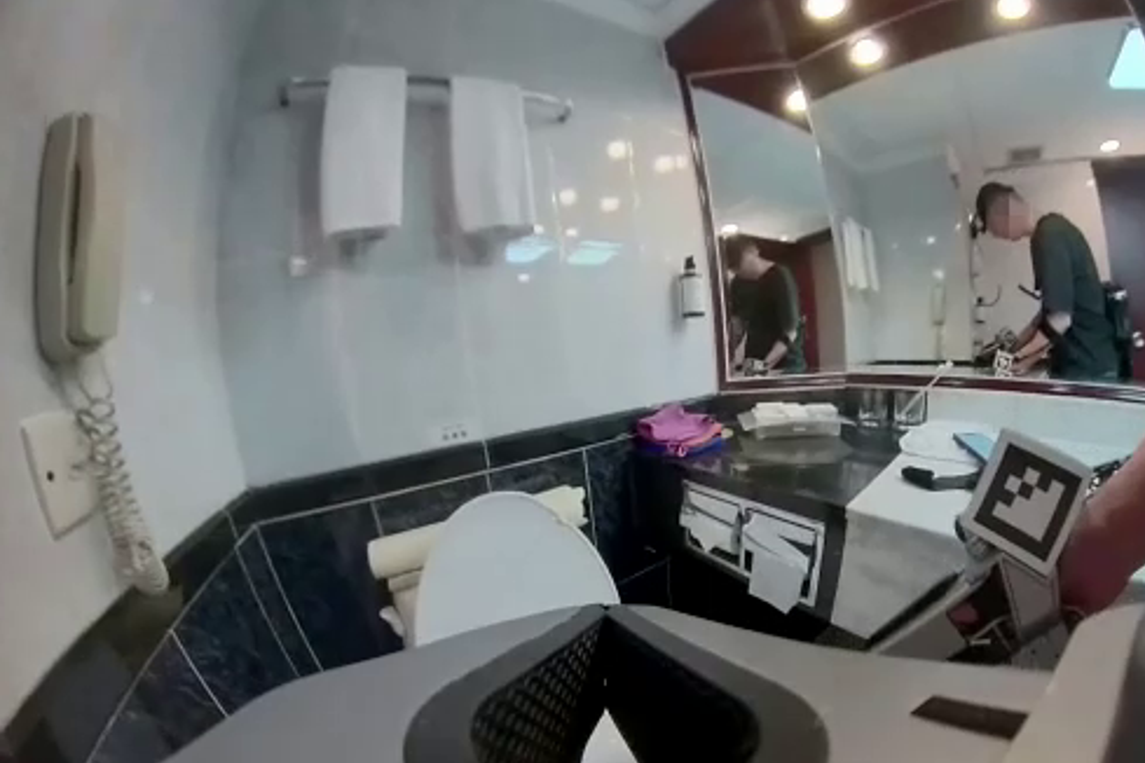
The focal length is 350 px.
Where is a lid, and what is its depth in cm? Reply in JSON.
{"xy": [511, 558], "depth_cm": 54.0}
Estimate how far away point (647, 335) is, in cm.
88.1
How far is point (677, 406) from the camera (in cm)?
92.4
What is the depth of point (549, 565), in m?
0.57
